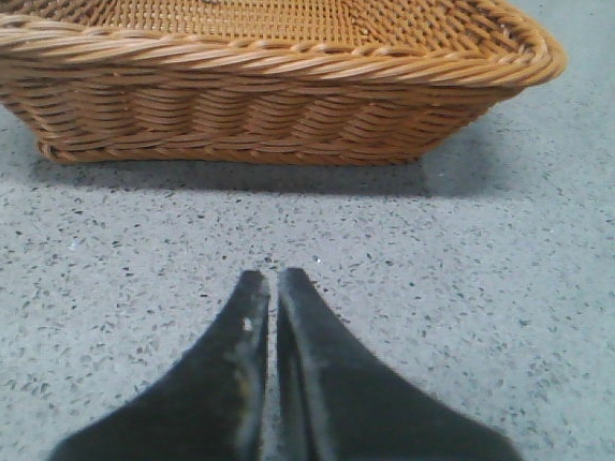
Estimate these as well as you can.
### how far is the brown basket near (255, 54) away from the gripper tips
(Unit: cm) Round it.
Close to 9 cm.

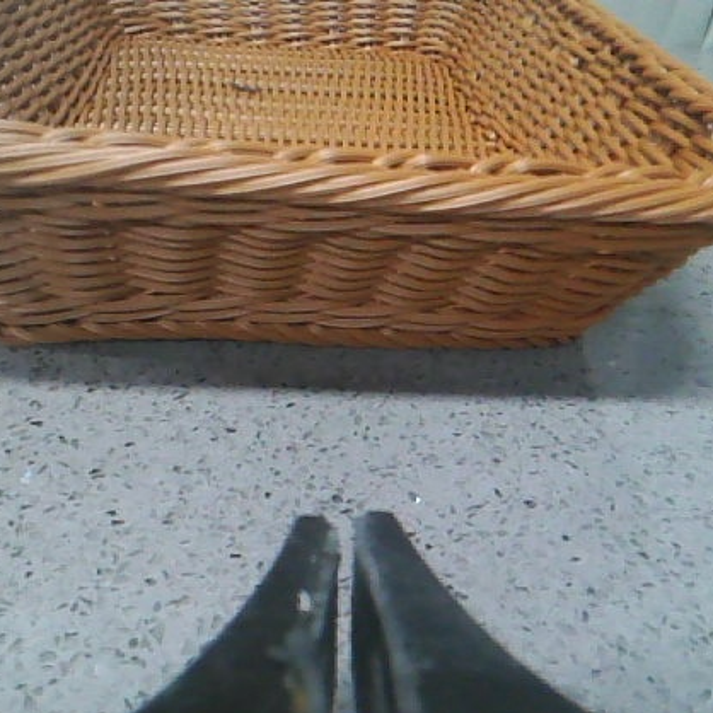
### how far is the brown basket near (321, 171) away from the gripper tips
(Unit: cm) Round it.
Close to 9 cm.

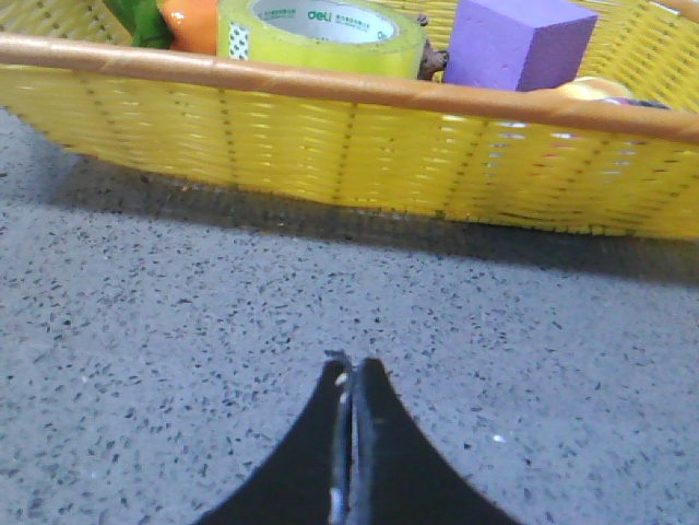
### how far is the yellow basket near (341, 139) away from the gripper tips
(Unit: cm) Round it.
Close to 10 cm.

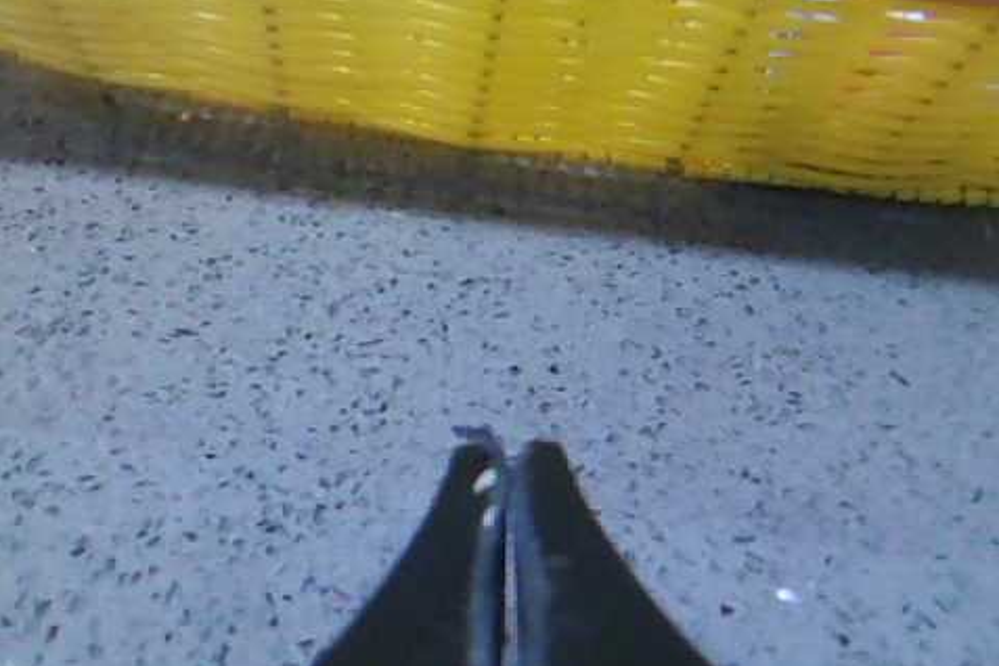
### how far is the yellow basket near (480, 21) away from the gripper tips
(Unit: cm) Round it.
Close to 11 cm.

